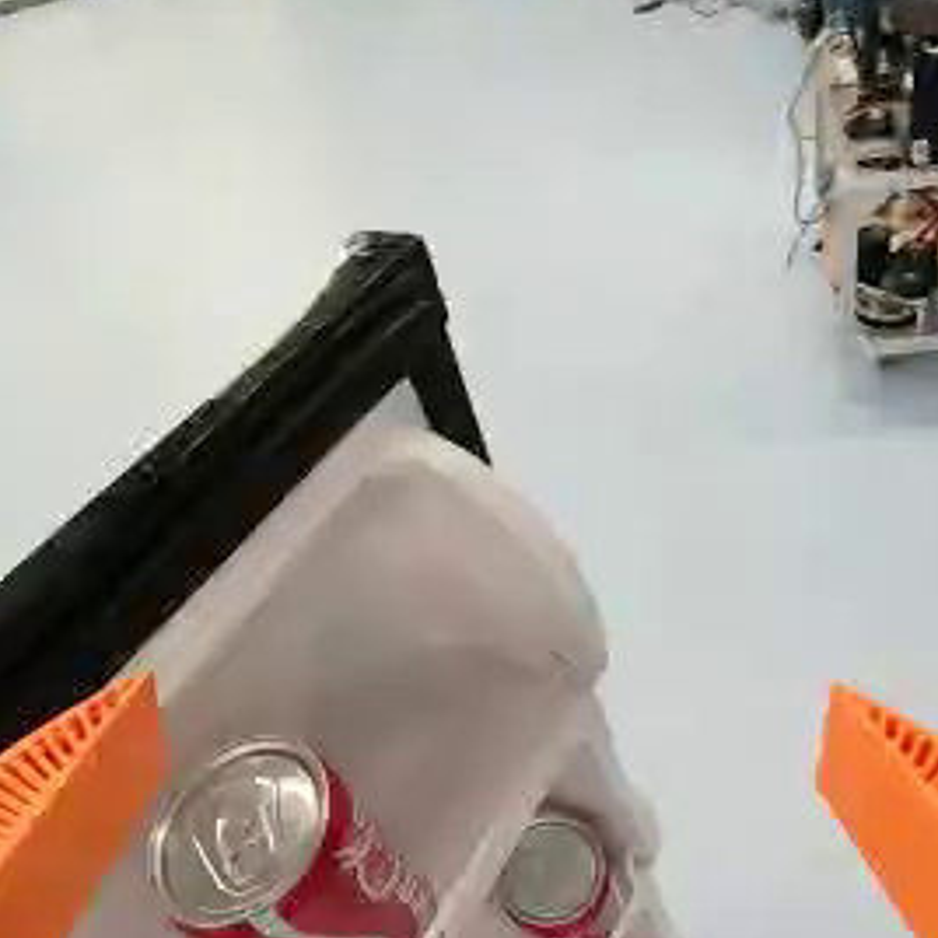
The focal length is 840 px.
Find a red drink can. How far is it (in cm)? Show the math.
Position in the image: (561, 901)
Edges: (525, 929), (608, 859)
Size in pixels = sqrt((608 - 525)^2 + (929 - 859)^2) = 109 px
True size: about 5.4 cm
Distance = focal length * true size / size in pixels = 840 * 5.4 / 109 = 41.6 cm
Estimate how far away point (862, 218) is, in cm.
123.8
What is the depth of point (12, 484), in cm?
175.7
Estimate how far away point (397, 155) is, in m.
2.52
